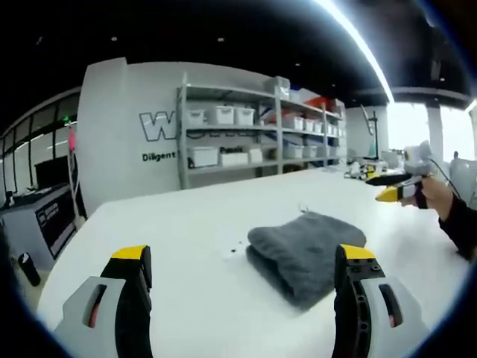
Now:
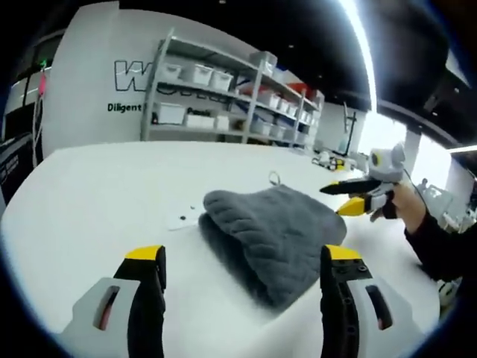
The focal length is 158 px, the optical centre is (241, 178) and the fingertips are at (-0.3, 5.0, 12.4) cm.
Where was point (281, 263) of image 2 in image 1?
[304, 273]
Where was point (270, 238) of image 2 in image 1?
[296, 255]
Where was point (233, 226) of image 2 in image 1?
[269, 251]
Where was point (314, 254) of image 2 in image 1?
[332, 264]
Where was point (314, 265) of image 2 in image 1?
[332, 272]
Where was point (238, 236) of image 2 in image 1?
[274, 257]
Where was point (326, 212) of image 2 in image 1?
[347, 228]
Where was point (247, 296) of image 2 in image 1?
[282, 299]
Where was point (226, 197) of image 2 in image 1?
[262, 231]
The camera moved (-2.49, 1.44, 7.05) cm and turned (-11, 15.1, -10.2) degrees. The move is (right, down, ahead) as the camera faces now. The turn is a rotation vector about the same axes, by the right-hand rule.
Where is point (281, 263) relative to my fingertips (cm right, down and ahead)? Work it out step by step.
Same point in image 1: (304, 273)
Lens distortion: too large to triangulate
Depth by eye ≈ 12.7 cm
Right of the camera ≈ 3.7 cm
Down from the camera ≈ 7.8 cm
From the fingertips = (right, down, depth) - fingertips = (3.7, 7.8, 12.7) - (-0.3, 5.0, 12.4) = (4.0, 2.8, 0.3) cm
If I closed now, would that point be between the fingertips? no
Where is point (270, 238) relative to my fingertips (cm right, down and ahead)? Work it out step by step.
Same point in image 1: (296, 255)
Lens distortion: too large to triangulate
Depth by eye ≈ 14.6 cm
Right of the camera ≈ 2.8 cm
Down from the camera ≈ 5.9 cm
From the fingertips = (right, down, depth) - fingertips = (2.8, 5.9, 14.6) - (-0.3, 5.0, 12.4) = (3.1, 0.9, 2.2) cm
If I closed now, would that point be between the fingertips? no
